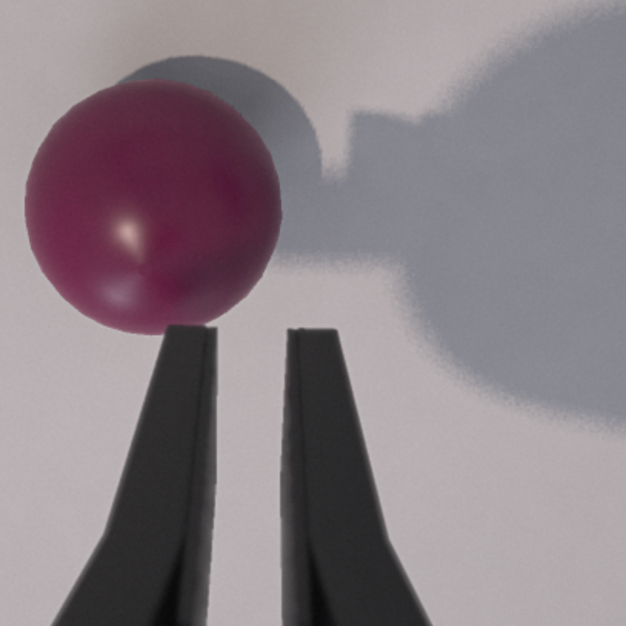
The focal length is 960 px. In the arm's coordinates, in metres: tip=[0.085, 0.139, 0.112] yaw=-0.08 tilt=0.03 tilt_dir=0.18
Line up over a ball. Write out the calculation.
Ball: pixel (153, 206)
Spot straight below the gripper: (245, 217)
Gap right in the image ≈ -0.012 m
Gap up in the image ≈ 0.004 m
Image right, in the arm's axes = (cos(yaw), sin(yaw)) = (cos(-0.08), sin(-0.08)) = (0.997, -0.080)
Image up, in the arm's axes = (-sin(yaw), cos(yaw)) = (0.080, 0.997)
Move = gap right × image right + gap up × image up = -0.012 × (0.997, -0.080) + 0.004 × (0.080, 0.997) = (-0.012, 0.005) m
New position = tip + move = (0.085, 0.139) + (-0.012, 0.005) = (0.073, 0.144) m
Length of the move = √((-0.012)² + 0.005²) = 0.013 m
Lined up before moving (within 0.02 m)? 0.013 < 0.02, so yes
